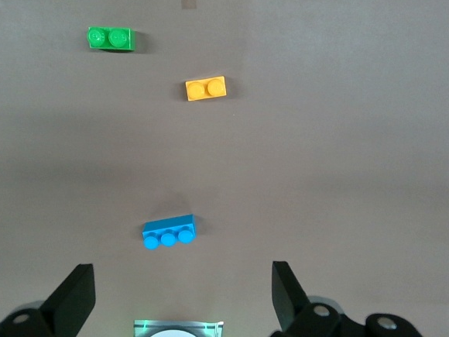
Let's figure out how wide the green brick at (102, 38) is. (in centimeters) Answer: Around 3 centimeters, I'd say.
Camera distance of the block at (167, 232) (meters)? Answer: Somewhere near 0.54 meters.
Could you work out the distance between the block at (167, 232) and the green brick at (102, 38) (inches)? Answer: About 13 inches apart.
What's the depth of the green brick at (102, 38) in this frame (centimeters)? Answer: 44 centimeters, roughly.
